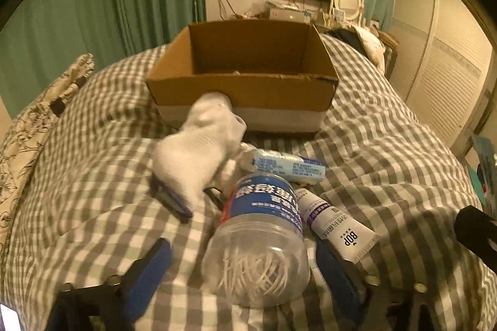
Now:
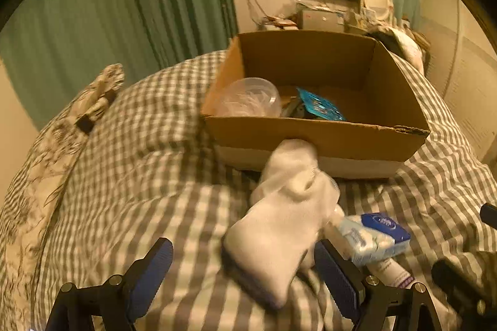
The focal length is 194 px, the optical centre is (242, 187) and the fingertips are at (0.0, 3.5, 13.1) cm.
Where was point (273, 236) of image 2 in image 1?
[183, 152]
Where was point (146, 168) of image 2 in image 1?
[104, 131]
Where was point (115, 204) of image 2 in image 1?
[78, 165]
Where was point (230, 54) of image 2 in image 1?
[179, 40]
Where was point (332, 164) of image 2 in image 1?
[251, 116]
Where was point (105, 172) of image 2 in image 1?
[72, 142]
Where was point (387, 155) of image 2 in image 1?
[300, 104]
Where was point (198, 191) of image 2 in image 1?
[141, 141]
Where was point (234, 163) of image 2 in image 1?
[171, 122]
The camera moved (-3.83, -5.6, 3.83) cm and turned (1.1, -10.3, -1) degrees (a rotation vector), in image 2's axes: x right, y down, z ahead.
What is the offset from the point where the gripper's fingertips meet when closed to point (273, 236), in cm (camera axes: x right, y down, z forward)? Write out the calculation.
In image 1: (183, 152)
Lens distortion: small
With the camera's turn undone = (183, 152) rotated by (-1.1, 10.3, 1) degrees = (220, 156)
Shift in y = 156 − 236 = -80 px
Pixels from centre = 156 − 187 = -31 px
Depth = (focal length × move down − pixels from centre × move ahead) / shift = (194 × (-5.6) − (-31) × 3.83) / (-80) = (-1086.4 − (-118.73)) / (-80) = -967.67 / (-80) = 12.1 cm
Right of the camera ≈ 2.0 cm
Down from the camera ≈ 3.2 cm
Offset = (right, down, depth) − fingertips = (2.0, 3.2, 12.1) − (0.0, 3.5, 13.1) = (2.0, -0.3, -1.0) cm
Between the fingers? yes
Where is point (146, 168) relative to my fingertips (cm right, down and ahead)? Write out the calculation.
In image 1: (104, 131)
Lens distortion: too large to triangulate
Depth ≈ 21.7 cm
Right of the camera ≈ -11.9 cm
Down from the camera ≈ -2.4 cm
Offset = (right, down, depth) − fingertips = (-11.9, -2.4, 21.7) − (0.0, 3.5, 13.1) = (-11.9, -5.9, 8.6) cm
Between the fingers? no
